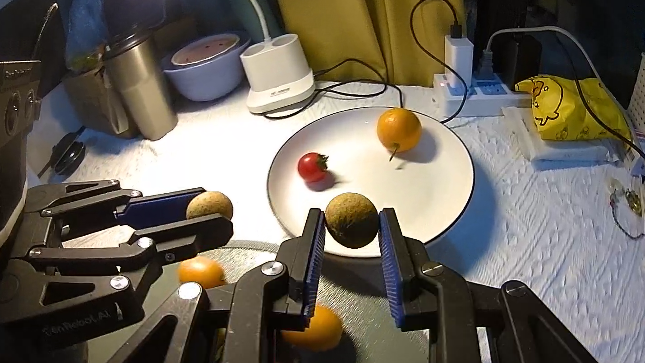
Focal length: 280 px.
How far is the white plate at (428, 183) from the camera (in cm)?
24.4
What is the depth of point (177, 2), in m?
0.405
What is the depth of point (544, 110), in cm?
23.9
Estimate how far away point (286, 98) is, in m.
0.364
